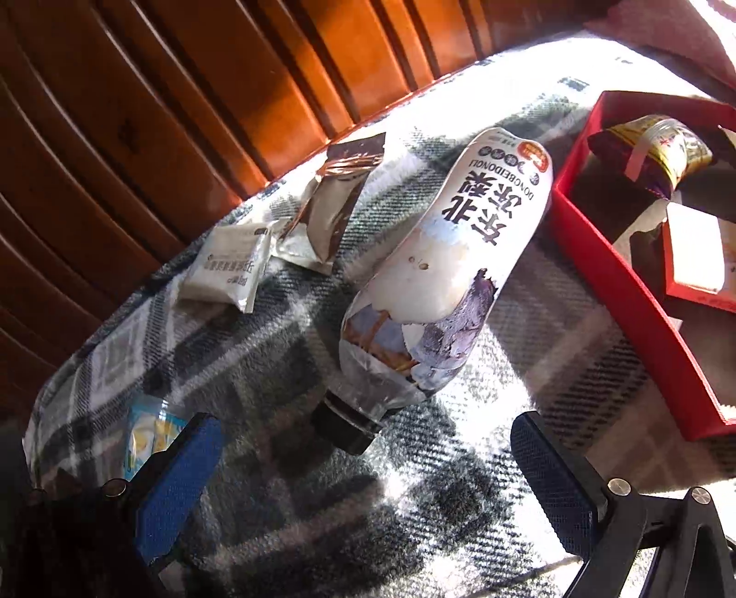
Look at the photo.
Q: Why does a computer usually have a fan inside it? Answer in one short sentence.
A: The fan moves air through the computer to keep its parts from overheating.
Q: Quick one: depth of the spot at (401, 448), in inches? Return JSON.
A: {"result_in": 7.2}
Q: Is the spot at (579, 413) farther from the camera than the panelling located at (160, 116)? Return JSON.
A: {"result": false}
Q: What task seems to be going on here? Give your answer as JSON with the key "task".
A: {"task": "picking up items from a plaid cloth, perhaps to put them in the red box"}
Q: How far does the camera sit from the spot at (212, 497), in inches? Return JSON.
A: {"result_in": 7.8}
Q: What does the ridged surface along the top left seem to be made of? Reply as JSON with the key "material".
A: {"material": "wood"}
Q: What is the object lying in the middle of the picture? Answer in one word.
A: Bottle
